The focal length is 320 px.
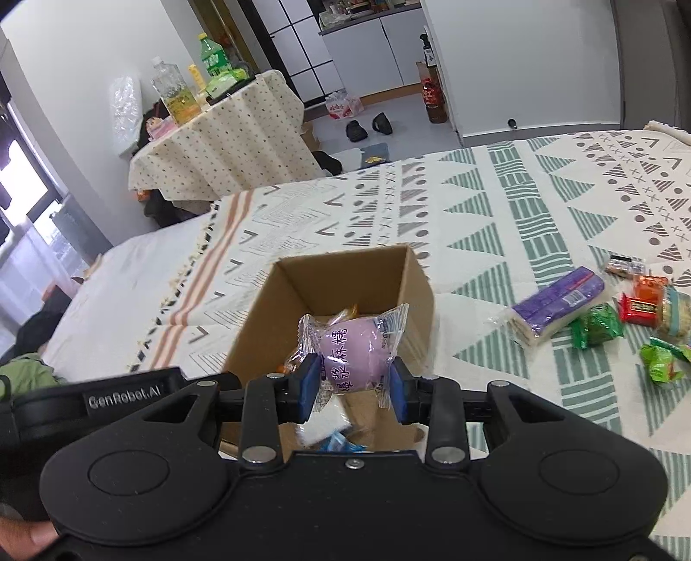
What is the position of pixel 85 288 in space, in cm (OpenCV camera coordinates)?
(-102.3, 1.9, 91.2)

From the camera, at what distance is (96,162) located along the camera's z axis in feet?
3.758

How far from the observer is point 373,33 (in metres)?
1.951

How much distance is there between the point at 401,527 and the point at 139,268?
3.161ft

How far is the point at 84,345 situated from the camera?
2.057 feet

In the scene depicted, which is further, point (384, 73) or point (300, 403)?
point (384, 73)

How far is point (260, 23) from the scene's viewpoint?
7.441 ft

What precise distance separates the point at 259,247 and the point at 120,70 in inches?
64.50

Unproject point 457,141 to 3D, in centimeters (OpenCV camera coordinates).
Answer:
(54.1, -74.4, 151.9)

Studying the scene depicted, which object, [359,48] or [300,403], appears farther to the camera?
[359,48]

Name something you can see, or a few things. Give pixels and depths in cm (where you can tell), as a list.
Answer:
- box [341, 284]: 33.9 cm
- clear crinkled wrapper [353, 350]

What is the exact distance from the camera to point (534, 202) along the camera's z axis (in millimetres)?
406

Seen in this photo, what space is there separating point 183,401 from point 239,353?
213 millimetres

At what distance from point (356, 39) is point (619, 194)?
2.466 m

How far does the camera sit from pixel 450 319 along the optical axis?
33.2 centimetres

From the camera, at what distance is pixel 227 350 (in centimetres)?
42.1

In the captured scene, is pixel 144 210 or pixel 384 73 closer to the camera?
pixel 144 210

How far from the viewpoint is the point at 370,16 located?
6.057ft
